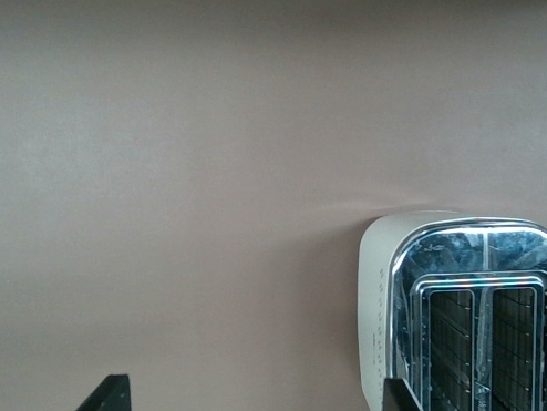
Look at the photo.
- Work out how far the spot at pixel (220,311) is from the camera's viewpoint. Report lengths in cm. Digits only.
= 53.0
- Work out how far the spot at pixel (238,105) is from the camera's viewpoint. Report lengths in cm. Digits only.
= 52.2
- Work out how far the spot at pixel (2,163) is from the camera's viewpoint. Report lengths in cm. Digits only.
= 53.4
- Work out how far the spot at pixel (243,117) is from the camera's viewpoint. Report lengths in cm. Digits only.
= 52.2
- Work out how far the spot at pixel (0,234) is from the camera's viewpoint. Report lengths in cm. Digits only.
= 53.7
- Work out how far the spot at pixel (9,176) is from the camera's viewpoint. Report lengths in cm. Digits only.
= 53.4
